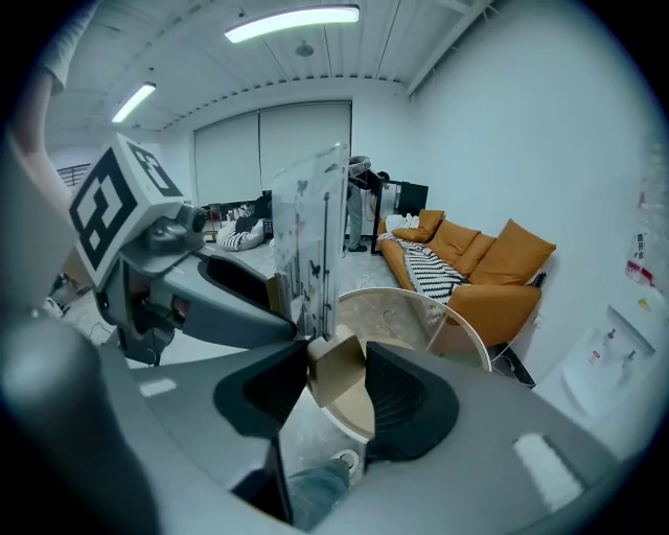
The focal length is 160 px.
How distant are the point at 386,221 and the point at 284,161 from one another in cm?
213.8

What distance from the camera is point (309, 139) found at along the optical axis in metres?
2.331

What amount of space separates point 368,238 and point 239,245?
2168 millimetres

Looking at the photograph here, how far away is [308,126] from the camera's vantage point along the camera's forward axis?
223.2 centimetres

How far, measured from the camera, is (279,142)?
236.1cm

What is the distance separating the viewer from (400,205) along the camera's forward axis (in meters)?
1.932

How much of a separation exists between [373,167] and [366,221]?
911 millimetres

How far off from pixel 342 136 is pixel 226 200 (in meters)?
2.630

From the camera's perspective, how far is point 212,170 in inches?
100.64

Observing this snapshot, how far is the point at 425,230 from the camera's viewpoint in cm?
156.0

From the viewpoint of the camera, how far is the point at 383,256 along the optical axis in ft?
7.003

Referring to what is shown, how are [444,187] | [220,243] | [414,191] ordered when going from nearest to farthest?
[444,187], [414,191], [220,243]

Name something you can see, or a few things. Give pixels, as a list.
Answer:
- wooden block (340, 369)
- panel (315, 235)

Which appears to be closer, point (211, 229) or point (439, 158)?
point (439, 158)

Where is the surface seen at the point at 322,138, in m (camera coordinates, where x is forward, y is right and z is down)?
(2.317, -0.239, -2.197)

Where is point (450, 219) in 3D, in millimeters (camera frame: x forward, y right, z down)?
(1388, 1169, -458)

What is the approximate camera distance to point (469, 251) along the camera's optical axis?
91.6cm

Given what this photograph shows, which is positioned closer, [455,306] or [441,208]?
[455,306]
